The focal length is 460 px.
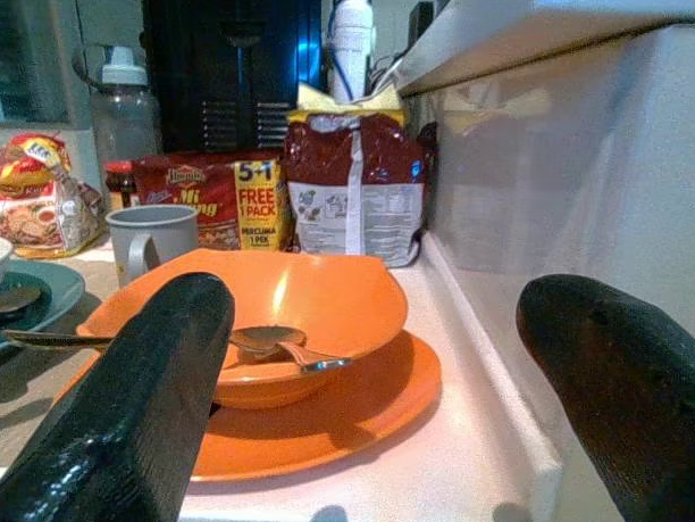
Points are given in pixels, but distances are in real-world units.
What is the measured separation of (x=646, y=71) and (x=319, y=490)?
0.702ft

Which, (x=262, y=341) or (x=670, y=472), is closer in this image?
(x=670, y=472)

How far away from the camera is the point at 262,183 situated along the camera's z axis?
522 mm

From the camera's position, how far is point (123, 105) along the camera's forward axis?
0.616 metres

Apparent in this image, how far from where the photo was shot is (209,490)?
0.219 meters

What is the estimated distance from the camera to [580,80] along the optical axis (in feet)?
0.562

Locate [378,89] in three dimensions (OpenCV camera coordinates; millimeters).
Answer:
(48, -265, 706)

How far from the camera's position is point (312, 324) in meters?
0.341

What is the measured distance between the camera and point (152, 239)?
1.315ft

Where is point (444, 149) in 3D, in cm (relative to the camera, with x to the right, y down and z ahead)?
(9.8, -11.3, 46.4)

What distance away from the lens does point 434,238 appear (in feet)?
1.655

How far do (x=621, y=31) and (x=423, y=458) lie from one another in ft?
0.677

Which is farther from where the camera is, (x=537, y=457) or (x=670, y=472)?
(x=537, y=457)

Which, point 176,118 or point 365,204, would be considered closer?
point 365,204

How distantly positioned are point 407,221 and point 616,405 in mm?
435

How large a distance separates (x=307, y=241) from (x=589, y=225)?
1.255 feet

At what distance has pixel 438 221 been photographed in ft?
1.571

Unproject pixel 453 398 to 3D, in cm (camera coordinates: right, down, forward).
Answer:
(6.6, 8.6, 28.6)

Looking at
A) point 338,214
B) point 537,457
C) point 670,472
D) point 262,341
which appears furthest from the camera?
point 338,214

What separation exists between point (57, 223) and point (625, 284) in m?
0.590

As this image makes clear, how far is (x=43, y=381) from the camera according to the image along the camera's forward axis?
11.97 inches

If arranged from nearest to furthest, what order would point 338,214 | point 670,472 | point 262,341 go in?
point 670,472 < point 262,341 < point 338,214

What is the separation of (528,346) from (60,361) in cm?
33.8
